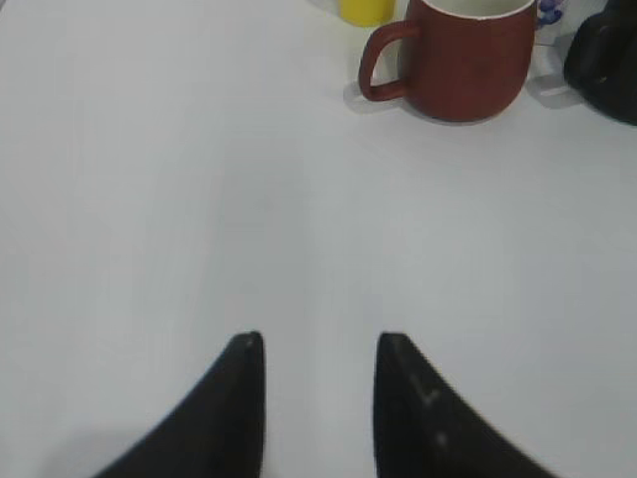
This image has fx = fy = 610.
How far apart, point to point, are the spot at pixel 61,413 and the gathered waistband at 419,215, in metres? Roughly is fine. Gathered waistband not visible
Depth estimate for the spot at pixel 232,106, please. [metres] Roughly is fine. 0.45 m
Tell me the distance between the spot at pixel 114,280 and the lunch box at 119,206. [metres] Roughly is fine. Not in frame
